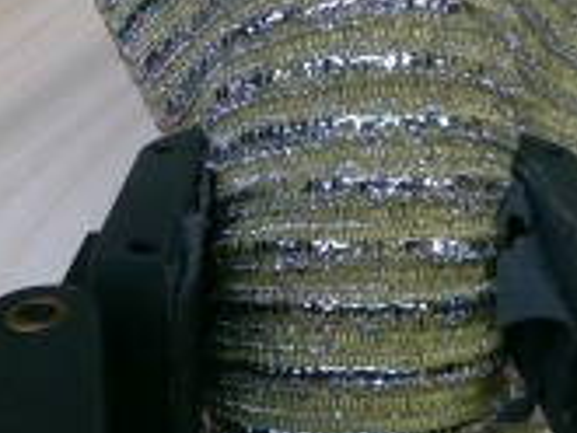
How far from the camera would you say point (281,218) is?
Answer:
I'd say 8.7 cm.
What depth would a depth sensor at the camera report for the scouring cloth at (358,169)?
Answer:
8.5 cm or so.
Tell me the distance between the scouring cloth at (358,169) and point (501,326).
Answer:
Straight line: 2.4 cm.
Tell me if point (505,190) is nearer to the camera than 6 cm. Answer yes or no.
Answer:
No.
What's the range from the camera to point (40,29)?
Answer:
19.5 cm.
Please compute the straight-line distance between point (312,71) and point (232,134).
Answer:
Roughly 1.3 cm in a straight line.
